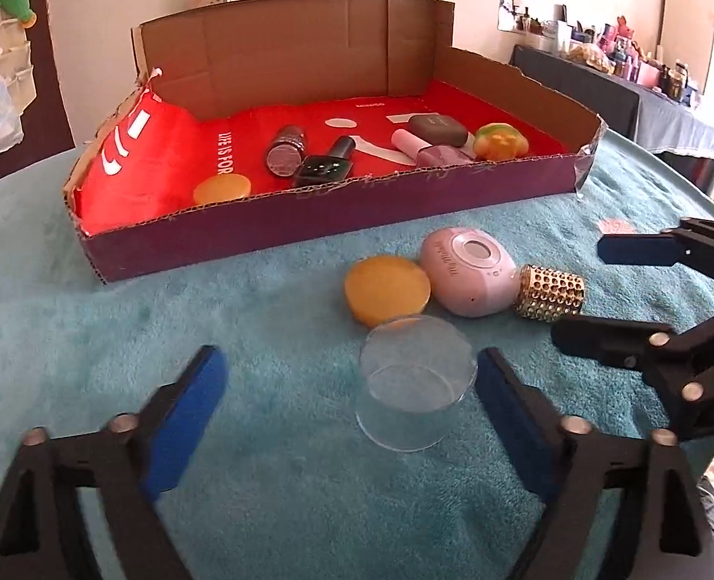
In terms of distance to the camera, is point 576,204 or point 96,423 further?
point 576,204

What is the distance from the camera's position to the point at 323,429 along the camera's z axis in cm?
12.1

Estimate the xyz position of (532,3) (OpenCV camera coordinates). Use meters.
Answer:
(0.768, -1.184, 0.968)

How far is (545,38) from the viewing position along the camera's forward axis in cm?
101.2

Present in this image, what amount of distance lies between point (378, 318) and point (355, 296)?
0.014 m

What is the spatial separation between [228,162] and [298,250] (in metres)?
0.131

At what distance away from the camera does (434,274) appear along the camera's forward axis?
0.156 meters

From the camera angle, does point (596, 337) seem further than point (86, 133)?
No

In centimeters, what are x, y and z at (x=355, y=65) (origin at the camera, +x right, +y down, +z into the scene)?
(0.0, -26.2, 35.0)

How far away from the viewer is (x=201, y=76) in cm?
30.2

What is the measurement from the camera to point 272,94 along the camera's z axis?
1.136 ft

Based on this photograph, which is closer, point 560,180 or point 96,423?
point 96,423

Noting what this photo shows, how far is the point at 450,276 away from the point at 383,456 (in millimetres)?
80

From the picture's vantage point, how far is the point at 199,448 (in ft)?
0.366

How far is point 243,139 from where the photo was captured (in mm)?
292

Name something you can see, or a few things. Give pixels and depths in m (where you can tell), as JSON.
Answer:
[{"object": "nail polish bottle", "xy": [324, 170], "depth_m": 0.207}, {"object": "cluttered side table", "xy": [626, 87], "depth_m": 0.705}, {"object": "cardboard tray", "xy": [328, 226], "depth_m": 0.191}, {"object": "grey case", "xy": [439, 129], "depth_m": 0.274}, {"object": "gold studded cylinder", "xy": [550, 292], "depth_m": 0.142}, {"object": "clear glass cup", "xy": [416, 385]}]

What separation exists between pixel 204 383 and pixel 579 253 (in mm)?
217

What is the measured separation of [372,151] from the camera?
0.271 m
